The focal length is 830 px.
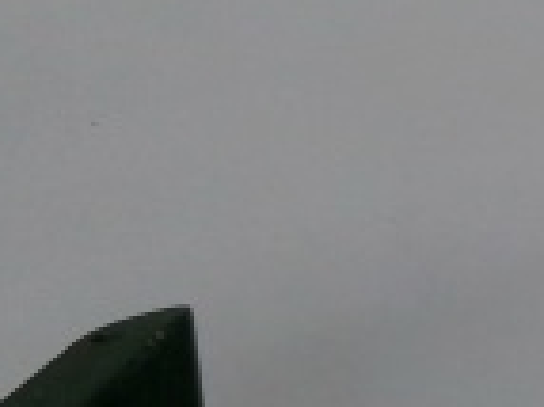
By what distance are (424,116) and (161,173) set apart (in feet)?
0.249

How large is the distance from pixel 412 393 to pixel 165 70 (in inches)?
5.70

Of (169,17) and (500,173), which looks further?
(169,17)

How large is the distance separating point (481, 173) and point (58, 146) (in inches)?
4.66

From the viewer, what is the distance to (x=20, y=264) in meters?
0.220

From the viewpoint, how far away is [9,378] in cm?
19.3

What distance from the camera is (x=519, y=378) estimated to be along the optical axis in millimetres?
172

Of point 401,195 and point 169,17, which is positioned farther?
point 169,17

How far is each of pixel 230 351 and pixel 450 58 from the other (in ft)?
0.425

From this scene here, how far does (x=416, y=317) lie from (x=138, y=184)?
88mm

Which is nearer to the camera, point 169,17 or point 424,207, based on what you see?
point 424,207

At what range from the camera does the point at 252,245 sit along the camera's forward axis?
214 millimetres

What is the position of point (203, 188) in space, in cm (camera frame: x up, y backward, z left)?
(0.4, -23.3, 1.7)

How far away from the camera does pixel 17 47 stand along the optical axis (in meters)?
0.295

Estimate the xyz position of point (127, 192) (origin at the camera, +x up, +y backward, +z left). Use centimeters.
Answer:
(0.2, -23.6, 3.6)

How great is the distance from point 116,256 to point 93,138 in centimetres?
5.0

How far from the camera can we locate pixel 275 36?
11.27 inches

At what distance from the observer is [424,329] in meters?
0.186

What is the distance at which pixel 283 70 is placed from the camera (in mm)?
271

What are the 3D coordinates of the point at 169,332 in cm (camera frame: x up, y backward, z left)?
(-1.4, -9.3, 1.1)

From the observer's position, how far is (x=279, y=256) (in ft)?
0.689
